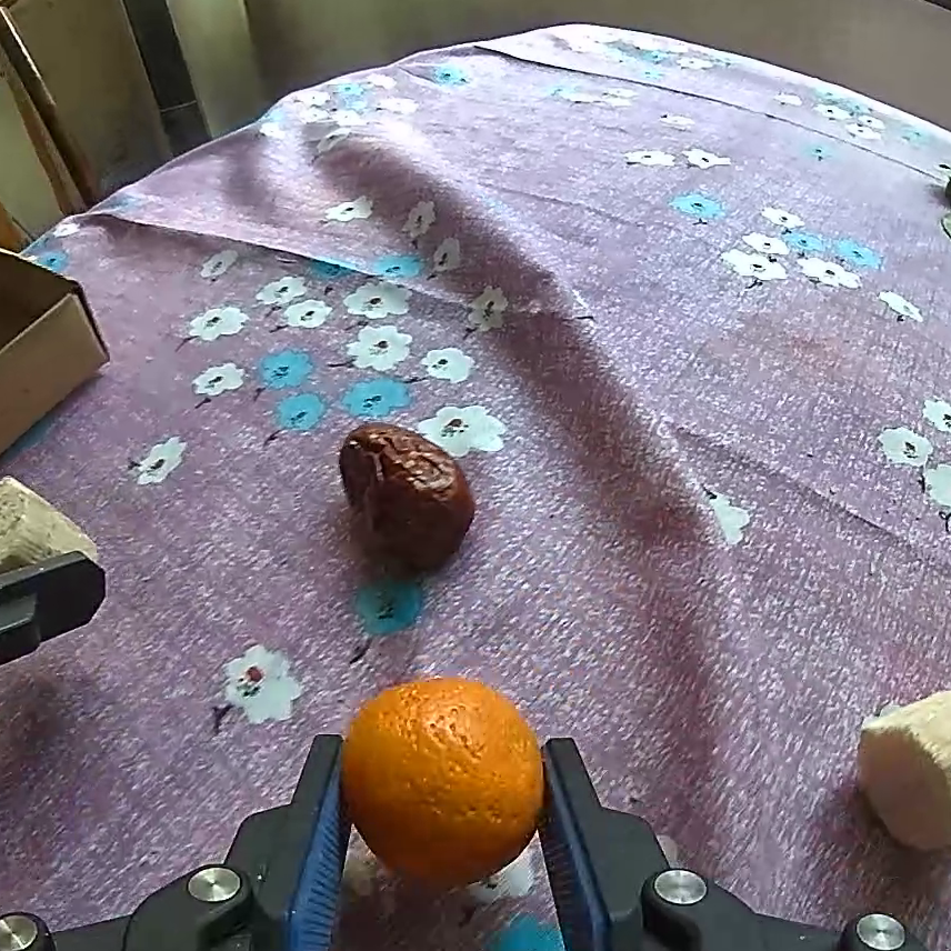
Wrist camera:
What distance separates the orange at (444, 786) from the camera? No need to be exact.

10 cm

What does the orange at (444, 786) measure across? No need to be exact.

3 cm

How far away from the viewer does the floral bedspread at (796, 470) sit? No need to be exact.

18 cm

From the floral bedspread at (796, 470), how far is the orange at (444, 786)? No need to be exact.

15 cm

